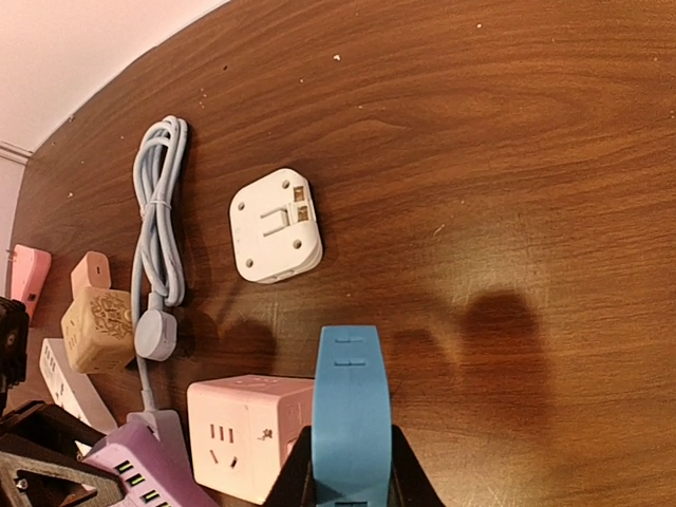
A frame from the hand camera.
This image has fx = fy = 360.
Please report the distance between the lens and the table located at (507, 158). 181 millimeters from the camera.
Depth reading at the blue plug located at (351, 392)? Looks like 75 millimeters.
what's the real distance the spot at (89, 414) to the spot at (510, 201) It comes to 394 millimeters.
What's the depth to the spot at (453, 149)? The camera is 195 millimeters from the spot at (453, 149).
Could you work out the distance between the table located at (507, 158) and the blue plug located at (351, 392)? 161 millimeters
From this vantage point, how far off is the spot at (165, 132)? Roughly 299 millimeters.
